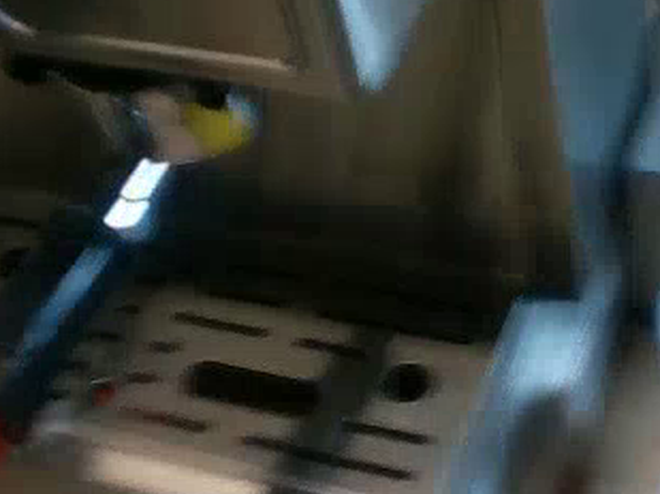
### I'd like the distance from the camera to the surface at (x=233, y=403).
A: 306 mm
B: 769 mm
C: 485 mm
C

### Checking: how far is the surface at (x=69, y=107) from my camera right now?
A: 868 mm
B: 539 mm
B

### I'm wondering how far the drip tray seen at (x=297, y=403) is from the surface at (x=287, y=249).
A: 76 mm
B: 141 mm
A

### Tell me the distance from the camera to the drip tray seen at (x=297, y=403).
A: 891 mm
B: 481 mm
B

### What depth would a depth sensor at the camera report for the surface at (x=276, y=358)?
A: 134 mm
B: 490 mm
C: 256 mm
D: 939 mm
B

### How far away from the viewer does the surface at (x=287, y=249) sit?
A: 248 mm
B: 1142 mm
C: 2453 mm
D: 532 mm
D

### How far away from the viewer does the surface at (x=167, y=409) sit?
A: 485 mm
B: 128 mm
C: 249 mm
A

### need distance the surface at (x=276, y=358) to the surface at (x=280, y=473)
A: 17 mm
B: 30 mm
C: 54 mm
C

